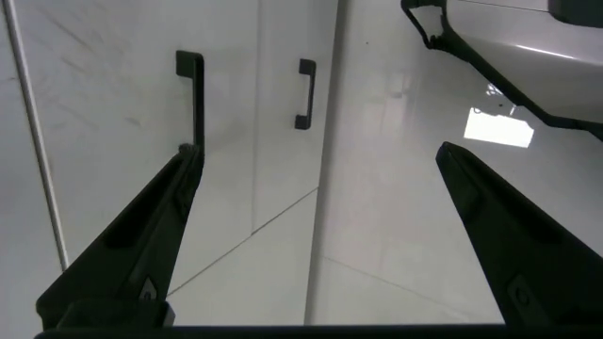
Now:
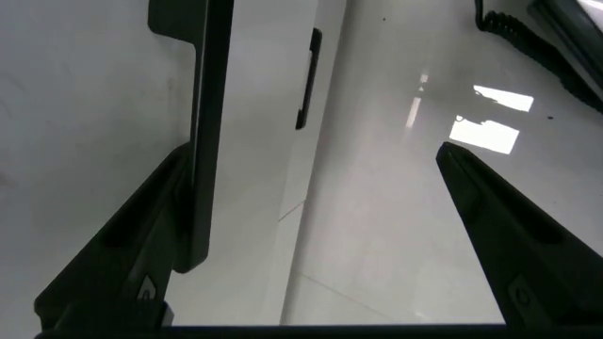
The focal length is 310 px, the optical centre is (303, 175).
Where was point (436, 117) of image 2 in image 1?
[416, 116]
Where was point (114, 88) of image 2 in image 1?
[206, 111]
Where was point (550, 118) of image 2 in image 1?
[501, 108]
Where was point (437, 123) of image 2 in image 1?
[417, 121]
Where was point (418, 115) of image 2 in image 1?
[402, 116]
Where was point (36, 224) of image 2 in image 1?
hidden
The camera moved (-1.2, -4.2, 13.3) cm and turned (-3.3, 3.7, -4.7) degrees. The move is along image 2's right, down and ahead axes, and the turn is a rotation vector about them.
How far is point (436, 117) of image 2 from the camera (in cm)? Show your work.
In image 1: (416, 116)
Lens distortion: small
Corrected for the turn = (416, 116) rotated by (3.3, -3.7, 4.7) degrees = (400, 107)
Shift in x = 400 - 436 = -36 px
Pixels from centre = 400 - 303 = 97 px
Depth = (focal length * move right - pixels from centre * move ahead) / shift = (310 * (-1.2) - 97 * 13.3) / (-36) = (-372 - 1290.1) / (-36) = -1662.1 / (-36) = 46.2 cm
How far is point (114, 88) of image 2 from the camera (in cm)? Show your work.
In image 1: (206, 111)
Lens distortion: small
Corrected for the turn = (206, 111) rotated by (3.3, -3.7, 4.7) degrees = (189, 82)
Shift in x = 189 - 114 = 75 px
Pixels from centre = 189 - 303 = -114 px
Depth = (focal length * move right - pixels from centre * move ahead) / shift = (310 * (-1.2) - (-114) * 13.3) / 75 = (-372 - (-1516.2)) / 75 = 1144.2 / 75 = 15.3 cm
